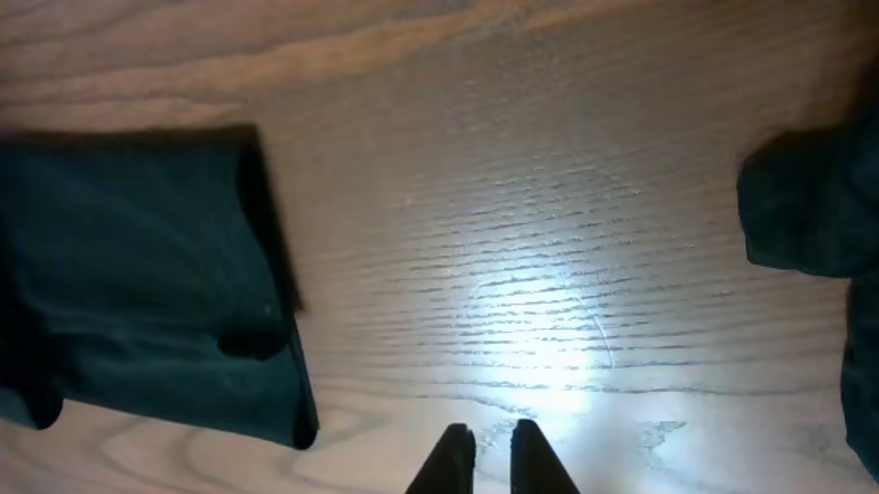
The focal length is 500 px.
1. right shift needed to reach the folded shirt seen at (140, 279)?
nope
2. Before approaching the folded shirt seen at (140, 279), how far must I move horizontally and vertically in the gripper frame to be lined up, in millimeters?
left by 205 mm; down by 51 mm
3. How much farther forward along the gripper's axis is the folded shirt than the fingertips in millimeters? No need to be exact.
189 mm
